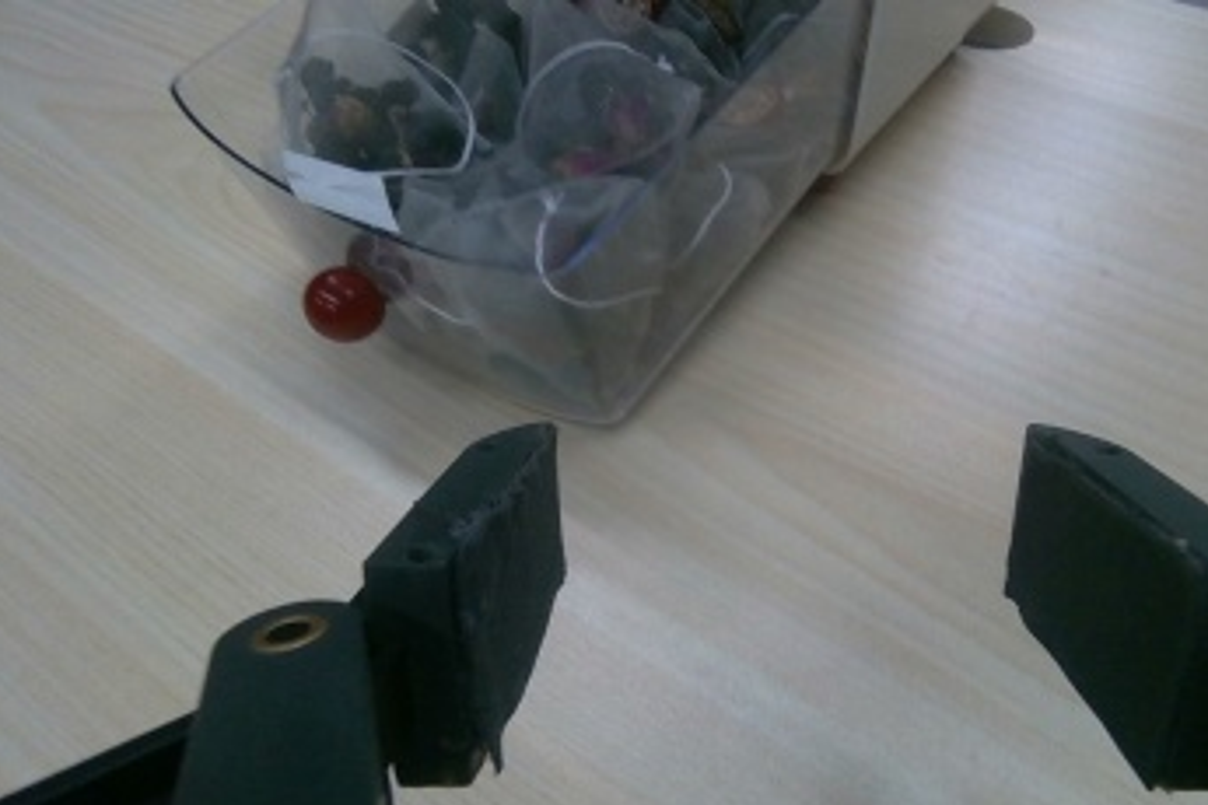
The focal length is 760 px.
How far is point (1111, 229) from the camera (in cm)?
25.1
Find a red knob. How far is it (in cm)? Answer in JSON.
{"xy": [344, 302], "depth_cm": 17.1}
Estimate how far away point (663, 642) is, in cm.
15.9
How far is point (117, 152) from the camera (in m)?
0.266
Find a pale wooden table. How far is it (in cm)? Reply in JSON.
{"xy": [1181, 264], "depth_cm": 24.1}
